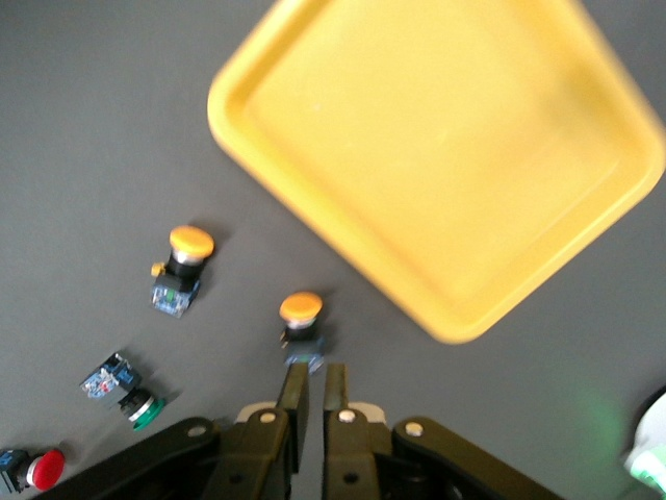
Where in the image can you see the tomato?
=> not found
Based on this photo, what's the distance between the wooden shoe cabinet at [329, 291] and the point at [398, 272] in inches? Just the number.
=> not in this picture
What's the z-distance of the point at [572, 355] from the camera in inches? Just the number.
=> 17.9
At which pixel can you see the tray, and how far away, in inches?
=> [437, 156], 14.4 inches
